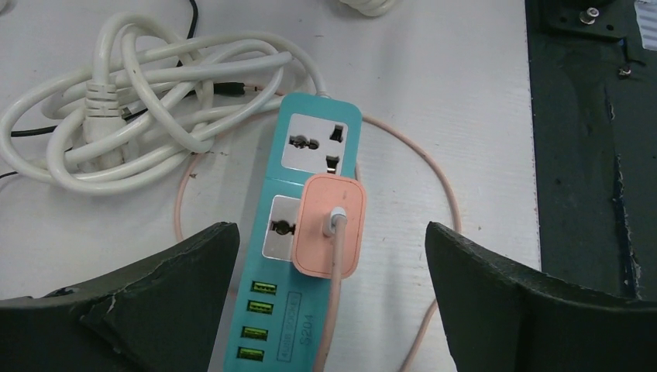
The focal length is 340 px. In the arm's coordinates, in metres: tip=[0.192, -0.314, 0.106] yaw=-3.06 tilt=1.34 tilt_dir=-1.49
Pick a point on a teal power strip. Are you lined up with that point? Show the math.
Teal power strip: at (281, 302)
Going straight down, the gripper lands at: (329, 230)
Offset right in the picture ≈ -0.023 m
Offset up in the picture ≈ -0.026 m
Picture right, in the arm's axes = (cos(yaw), sin(yaw)) = (cos(-3.06), sin(-3.06)) = (-0.997, -0.082)
Picture up, in the arm's axes = (-sin(yaw), cos(yaw)) = (0.082, -0.997)
Move = offset right * picture right + offset up * picture up = -0.023 * (-0.997, -0.082) + (-0.026) * (0.082, -0.997) = (0.021, 0.028) m
Goal = tip + move = (0.192, -0.314) + (0.021, 0.028) = (0.213, -0.286) m
Distance to move = sqrt(0.021^2 + 0.028^2) = 0.035 m
Lined up (within 0.02 m)? 0.035 >= 0.02, so no
